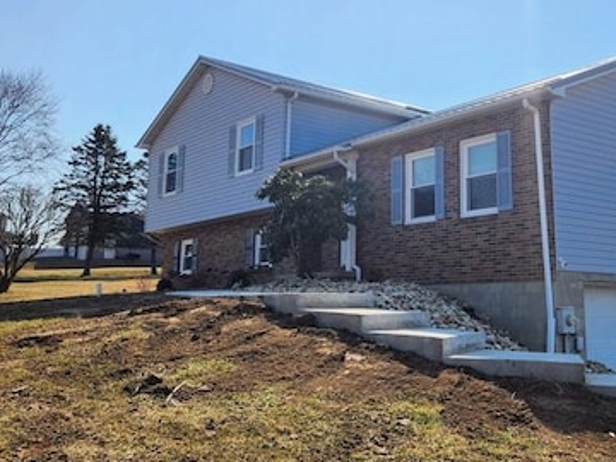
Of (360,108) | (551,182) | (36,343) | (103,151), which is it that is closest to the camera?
(36,343)

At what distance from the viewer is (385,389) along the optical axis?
20.6ft

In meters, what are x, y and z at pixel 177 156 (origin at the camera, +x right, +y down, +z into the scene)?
(-3.91, -2.28, 21.05)

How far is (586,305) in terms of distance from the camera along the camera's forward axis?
10618 mm

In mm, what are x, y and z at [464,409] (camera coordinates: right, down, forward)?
(1337, 1515, 5783)

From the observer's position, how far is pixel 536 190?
10.1 m

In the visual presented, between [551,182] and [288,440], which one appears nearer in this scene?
[288,440]

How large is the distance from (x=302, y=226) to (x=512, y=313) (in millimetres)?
4191

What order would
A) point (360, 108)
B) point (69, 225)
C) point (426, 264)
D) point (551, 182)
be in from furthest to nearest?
point (69, 225) > point (360, 108) > point (426, 264) > point (551, 182)

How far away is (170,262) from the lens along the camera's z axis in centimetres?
2290

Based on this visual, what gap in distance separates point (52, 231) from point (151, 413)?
2218 centimetres

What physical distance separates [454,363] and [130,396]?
10.2ft

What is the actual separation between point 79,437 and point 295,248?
315 inches

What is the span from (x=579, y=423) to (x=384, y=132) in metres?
8.10

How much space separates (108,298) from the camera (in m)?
13.4

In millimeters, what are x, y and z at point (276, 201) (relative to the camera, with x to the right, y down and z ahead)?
(-587, -591, 13250)

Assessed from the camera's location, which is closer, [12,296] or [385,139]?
[385,139]

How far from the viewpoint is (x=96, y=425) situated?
5.54 metres

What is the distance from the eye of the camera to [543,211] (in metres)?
9.89

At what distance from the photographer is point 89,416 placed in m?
5.75

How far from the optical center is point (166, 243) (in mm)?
23154

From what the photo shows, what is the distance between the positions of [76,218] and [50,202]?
17.2m
